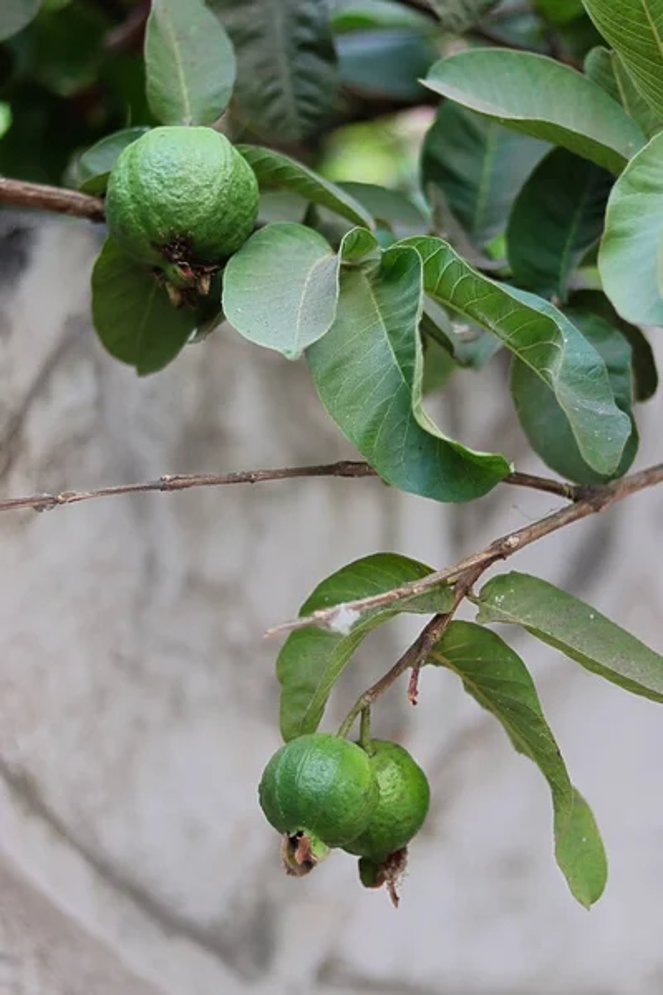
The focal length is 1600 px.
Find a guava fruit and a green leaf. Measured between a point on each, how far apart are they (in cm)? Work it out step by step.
Guava fruit: pixel (181, 201), depth ≈ 54.8 cm
Green leaf: pixel (527, 738), depth ≈ 56.5 cm
Gap in the image plane ≈ 22.3 cm
Depth gap = 56.5 - 54.8 = 1.7 cm
Distance = sqrt(gap in the image plane^2 + depth gap^2) = sqrt(22.3^2 + 1.7^2) = 22.4 cm
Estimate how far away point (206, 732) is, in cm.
74.7
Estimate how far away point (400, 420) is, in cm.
52.6
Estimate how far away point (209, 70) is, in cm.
61.2
